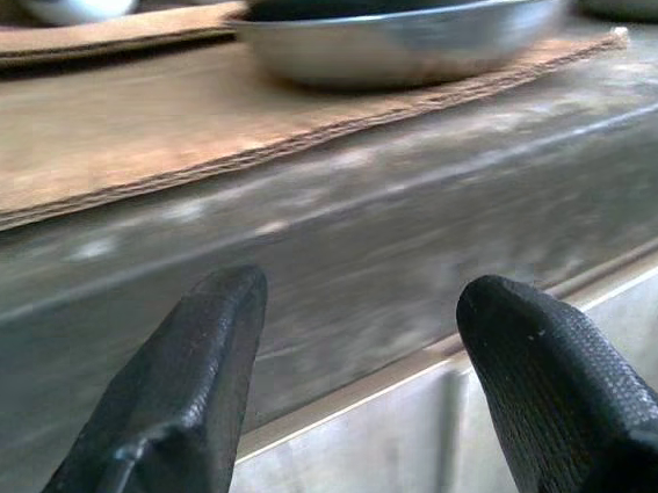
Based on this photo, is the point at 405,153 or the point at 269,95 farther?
the point at 269,95

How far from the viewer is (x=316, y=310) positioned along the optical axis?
15.5 centimetres

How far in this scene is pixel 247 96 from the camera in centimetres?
21.0

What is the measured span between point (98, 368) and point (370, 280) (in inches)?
3.34

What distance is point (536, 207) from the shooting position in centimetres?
17.8

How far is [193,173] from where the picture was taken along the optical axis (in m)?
0.142

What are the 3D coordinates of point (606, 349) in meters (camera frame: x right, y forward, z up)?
(0.039, 0.066, -0.014)

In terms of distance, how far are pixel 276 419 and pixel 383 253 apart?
0.249 ft

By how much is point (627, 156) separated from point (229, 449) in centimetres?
18.9

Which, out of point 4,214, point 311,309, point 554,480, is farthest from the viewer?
point 311,309

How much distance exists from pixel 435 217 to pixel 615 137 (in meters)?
0.083

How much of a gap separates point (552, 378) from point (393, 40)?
0.441 feet

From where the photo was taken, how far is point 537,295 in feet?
0.270

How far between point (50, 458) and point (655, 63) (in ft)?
0.964

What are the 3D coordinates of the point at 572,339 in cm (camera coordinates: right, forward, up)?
(3.5, 6.7, -1.3)

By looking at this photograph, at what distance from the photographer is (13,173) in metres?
0.156

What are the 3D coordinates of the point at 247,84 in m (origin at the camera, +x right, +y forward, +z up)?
(-0.039, 0.228, 0.077)

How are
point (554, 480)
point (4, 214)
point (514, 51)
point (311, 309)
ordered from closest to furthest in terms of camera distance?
point (554, 480)
point (4, 214)
point (311, 309)
point (514, 51)

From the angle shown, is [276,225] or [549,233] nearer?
[276,225]

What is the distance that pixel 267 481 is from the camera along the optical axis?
19.5 cm

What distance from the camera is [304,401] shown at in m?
0.178

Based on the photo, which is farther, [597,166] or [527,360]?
[597,166]

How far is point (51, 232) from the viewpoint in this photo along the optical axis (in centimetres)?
13.5
